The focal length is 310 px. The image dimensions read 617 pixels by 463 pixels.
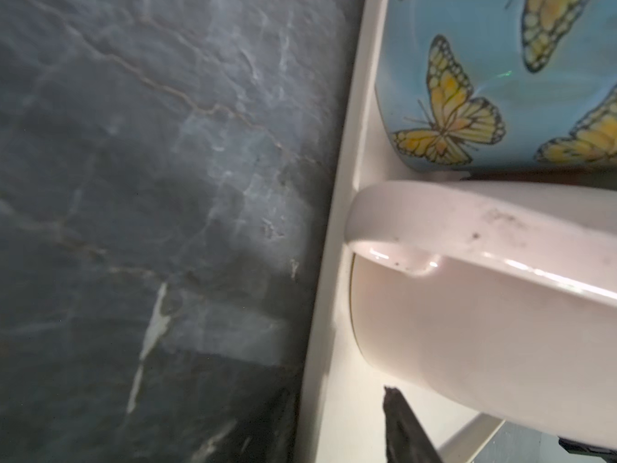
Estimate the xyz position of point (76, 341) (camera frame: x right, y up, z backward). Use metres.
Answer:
(-0.042, -0.019, -0.062)

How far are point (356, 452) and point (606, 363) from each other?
3.64 inches

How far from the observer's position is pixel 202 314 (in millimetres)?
77

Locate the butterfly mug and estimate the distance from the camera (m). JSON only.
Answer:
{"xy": [568, 67], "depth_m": 0.066}

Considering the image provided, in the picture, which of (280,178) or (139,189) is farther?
(280,178)

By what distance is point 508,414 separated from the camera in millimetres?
78

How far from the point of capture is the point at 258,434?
0.245 feet

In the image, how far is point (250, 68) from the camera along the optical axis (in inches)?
3.20

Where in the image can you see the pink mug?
(568,328)

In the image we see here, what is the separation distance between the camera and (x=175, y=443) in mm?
75

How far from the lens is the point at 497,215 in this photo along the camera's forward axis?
2.23 inches

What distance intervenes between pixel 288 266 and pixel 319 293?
1.4 cm

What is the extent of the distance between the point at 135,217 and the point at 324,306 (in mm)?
57

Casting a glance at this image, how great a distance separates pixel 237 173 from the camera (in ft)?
0.27

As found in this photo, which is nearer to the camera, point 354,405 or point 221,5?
point 221,5

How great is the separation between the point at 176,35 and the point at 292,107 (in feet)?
0.11

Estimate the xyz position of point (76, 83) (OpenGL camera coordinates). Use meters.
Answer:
(-0.041, 0.025, -0.059)

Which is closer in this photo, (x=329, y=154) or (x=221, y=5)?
(x=221, y=5)

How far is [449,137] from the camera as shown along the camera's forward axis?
102 mm
